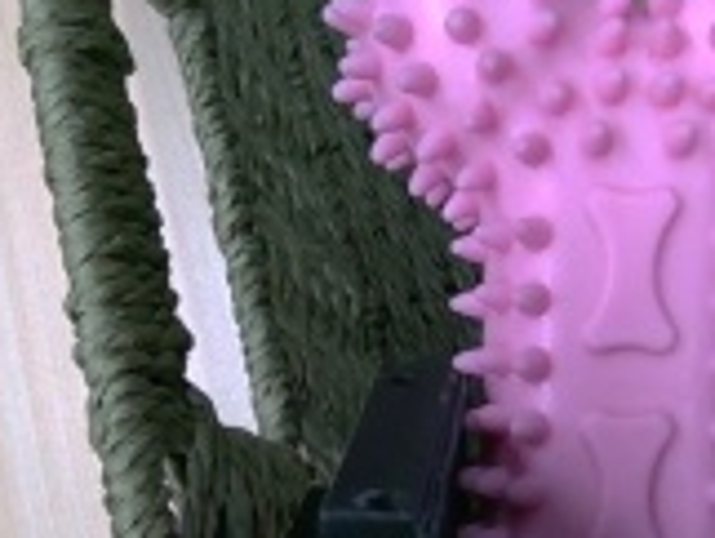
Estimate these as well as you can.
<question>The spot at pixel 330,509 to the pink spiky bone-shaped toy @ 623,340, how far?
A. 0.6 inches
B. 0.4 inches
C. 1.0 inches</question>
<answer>C. 1.0 inches</answer>
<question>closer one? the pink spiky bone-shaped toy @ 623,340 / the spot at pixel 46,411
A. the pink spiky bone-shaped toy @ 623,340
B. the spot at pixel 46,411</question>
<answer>A. the pink spiky bone-shaped toy @ 623,340</answer>
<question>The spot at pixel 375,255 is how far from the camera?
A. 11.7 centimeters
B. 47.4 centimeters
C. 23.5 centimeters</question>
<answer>C. 23.5 centimeters</answer>
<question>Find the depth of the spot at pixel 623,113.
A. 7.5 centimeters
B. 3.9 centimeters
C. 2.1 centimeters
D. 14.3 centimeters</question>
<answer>A. 7.5 centimeters</answer>
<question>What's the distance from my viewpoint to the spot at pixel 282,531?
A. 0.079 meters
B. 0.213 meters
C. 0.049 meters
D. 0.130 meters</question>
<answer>D. 0.130 meters</answer>
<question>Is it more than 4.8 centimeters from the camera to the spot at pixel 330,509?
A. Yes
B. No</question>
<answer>A. Yes</answer>
